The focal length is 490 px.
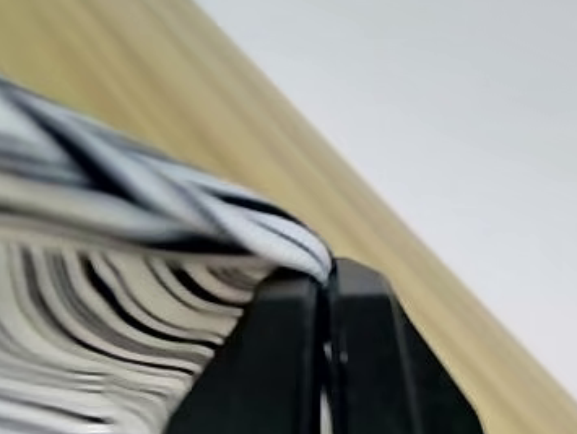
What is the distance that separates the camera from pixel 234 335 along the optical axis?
0.07m

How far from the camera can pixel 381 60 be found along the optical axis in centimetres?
62.2

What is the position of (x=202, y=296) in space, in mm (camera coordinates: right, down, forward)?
(-16, 15, 91)

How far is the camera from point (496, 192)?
587 millimetres

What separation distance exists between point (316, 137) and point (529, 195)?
0.881 ft

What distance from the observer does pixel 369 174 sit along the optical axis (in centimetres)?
65.5

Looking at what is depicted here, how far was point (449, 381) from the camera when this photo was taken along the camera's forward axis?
64mm

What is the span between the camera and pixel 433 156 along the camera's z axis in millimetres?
613

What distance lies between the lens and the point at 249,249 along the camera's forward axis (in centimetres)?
8.4

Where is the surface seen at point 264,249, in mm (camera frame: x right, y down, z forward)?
(-4, 6, 84)

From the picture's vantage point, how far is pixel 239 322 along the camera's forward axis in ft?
0.24

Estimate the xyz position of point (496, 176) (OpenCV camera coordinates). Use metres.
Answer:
(0.243, -0.047, 0.584)

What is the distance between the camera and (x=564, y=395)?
0.59m

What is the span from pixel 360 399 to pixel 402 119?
59.4 centimetres
